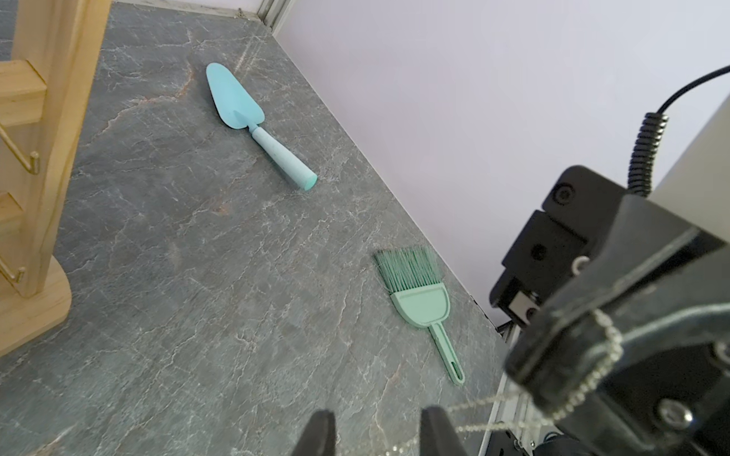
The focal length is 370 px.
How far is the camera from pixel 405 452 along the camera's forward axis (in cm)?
40.0

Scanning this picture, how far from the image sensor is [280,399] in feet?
1.140

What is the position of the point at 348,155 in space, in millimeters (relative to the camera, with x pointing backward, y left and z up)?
(-631, 27, 116)

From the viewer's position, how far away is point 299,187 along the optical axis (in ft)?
1.688

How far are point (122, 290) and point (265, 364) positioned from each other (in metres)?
0.135

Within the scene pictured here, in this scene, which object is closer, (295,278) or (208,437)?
(208,437)

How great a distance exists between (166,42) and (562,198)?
0.544 m

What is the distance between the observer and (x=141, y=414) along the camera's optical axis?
0.916 feet

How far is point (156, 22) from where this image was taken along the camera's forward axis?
0.502 m

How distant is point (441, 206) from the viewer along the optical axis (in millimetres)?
680

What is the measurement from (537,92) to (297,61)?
44.9cm

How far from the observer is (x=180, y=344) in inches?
12.55

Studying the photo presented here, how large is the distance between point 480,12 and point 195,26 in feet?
1.418

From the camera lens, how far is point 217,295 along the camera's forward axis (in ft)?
1.187

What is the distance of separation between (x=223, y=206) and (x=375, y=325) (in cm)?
22.5

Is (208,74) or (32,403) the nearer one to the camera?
(32,403)

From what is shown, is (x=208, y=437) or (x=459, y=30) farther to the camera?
(x=459, y=30)

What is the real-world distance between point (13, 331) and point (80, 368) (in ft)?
0.150

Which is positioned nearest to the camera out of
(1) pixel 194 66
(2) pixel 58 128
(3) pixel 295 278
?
(2) pixel 58 128

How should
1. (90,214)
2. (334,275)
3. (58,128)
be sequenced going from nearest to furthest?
(58,128) < (90,214) < (334,275)

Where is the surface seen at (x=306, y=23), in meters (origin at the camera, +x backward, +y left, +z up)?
(-0.702, 0.111, 0.365)

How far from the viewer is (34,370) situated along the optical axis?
0.837 feet

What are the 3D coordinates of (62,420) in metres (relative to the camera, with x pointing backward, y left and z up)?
(-0.252, 0.198, -0.118)
